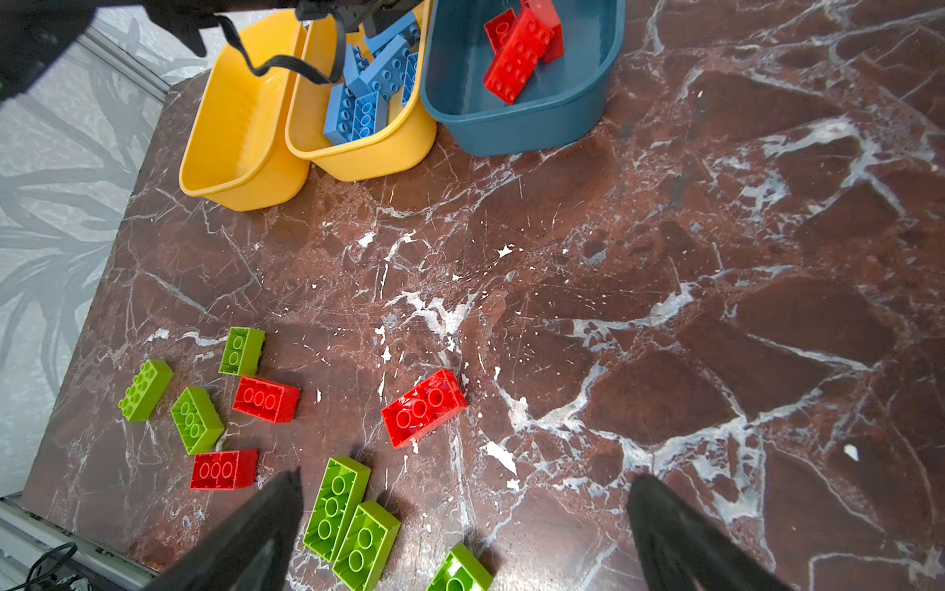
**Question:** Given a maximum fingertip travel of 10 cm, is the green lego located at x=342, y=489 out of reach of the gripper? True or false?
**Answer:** True

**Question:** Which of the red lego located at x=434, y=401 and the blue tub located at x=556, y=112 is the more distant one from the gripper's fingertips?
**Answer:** blue tub

